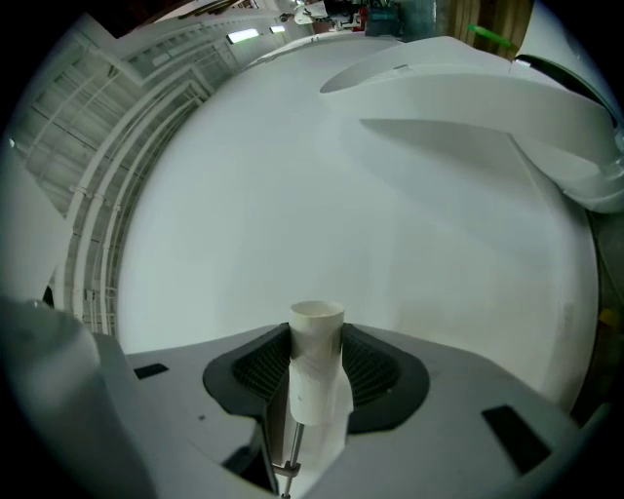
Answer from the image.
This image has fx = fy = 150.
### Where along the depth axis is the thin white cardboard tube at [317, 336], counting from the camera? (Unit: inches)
I'd say 3.8in.

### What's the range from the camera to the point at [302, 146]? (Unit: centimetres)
Close to 28.1cm.

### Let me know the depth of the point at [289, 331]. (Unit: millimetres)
100mm or so.

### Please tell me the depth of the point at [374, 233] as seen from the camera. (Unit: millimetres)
Approximately 214mm.

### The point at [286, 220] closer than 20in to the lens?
yep

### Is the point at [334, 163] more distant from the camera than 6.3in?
yep

